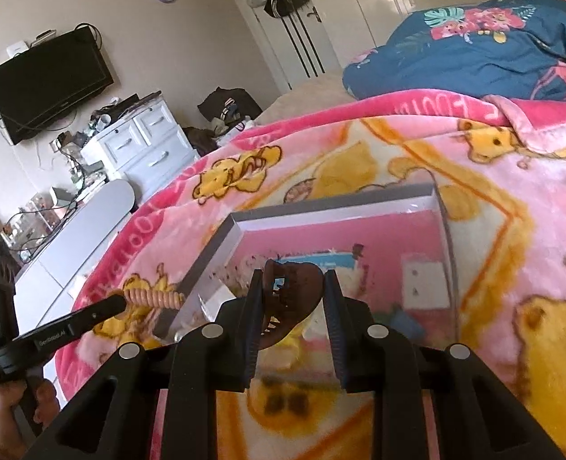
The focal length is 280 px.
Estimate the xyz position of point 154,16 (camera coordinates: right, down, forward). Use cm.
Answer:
(-111.4, -174.6, 159.5)

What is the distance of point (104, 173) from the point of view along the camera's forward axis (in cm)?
121.5

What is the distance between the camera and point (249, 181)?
22.54 inches

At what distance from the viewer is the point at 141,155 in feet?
4.392

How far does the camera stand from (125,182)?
1.202 m

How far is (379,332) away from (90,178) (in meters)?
1.498

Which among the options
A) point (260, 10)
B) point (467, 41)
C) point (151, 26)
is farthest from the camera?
point (260, 10)

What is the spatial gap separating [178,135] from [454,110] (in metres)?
1.553

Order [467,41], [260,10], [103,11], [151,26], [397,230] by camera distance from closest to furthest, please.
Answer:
[397,230] < [467,41] < [103,11] < [151,26] < [260,10]

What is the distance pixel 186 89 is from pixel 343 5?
1.611 metres

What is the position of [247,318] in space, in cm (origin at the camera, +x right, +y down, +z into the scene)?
(-1.2, 3.0, 9.0)

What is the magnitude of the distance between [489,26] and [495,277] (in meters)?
0.481

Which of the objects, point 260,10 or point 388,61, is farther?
point 260,10

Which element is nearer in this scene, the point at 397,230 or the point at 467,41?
the point at 397,230

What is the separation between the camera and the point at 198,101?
2.123m

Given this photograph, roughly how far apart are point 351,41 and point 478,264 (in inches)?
102.36

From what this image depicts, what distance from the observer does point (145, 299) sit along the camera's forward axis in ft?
0.817

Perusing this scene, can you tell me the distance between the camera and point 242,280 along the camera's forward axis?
307 mm

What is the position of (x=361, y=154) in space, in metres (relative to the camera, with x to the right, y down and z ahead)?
(0.144, -0.137, 0.476)

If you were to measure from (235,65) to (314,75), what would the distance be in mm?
998

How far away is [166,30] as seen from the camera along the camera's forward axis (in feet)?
5.671

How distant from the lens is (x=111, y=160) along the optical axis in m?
1.182
